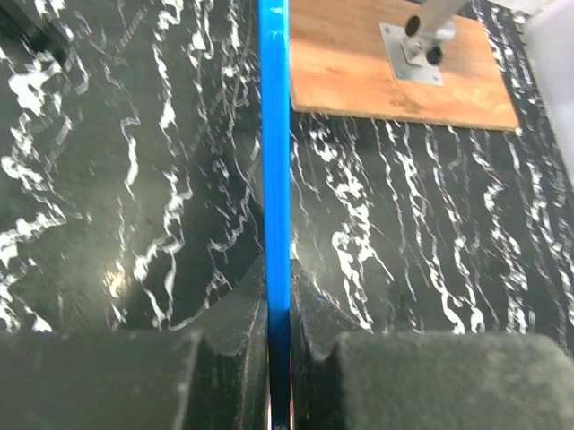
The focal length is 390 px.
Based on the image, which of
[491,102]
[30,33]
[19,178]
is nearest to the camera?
[19,178]

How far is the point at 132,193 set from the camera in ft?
1.198

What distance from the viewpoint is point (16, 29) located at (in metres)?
0.362

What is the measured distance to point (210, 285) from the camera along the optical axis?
0.371 metres

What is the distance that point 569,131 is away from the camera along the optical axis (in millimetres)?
769

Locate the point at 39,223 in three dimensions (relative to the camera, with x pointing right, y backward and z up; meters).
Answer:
(-0.211, -0.325, -0.007)

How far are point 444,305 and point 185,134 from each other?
37.2 centimetres

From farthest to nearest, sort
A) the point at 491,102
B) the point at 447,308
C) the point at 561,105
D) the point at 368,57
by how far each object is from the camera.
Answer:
the point at 561,105 → the point at 491,102 → the point at 368,57 → the point at 447,308

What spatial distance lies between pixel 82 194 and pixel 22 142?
67 millimetres

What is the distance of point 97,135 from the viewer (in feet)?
1.205

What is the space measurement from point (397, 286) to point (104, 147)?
0.355 m

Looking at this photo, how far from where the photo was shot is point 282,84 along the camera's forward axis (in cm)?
8.6

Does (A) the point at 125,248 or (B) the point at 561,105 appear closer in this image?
(A) the point at 125,248

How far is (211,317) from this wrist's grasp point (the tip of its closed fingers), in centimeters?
6.3

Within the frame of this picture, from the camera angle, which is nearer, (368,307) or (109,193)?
(109,193)

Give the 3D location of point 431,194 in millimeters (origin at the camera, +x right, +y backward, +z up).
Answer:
(200, -536, 28)

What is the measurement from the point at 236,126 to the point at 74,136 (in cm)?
16.3

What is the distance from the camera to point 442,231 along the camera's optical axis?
524 millimetres

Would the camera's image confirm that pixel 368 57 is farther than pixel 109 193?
Yes

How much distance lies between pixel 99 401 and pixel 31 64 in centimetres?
43.0

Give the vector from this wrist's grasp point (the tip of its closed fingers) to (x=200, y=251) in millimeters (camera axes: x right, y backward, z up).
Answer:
(-81, -227, -16)

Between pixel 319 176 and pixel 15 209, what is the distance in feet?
1.004

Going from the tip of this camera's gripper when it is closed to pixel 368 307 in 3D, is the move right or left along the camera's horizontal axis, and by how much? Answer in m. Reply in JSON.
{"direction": "right", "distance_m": 0.095}

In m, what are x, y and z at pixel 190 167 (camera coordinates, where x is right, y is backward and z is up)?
(-0.099, -0.399, 0.049)

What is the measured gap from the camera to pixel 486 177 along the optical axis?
1.967 ft

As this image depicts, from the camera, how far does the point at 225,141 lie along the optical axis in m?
0.425

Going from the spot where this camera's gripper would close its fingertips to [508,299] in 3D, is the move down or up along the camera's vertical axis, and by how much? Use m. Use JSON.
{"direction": "down", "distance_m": 0.099}
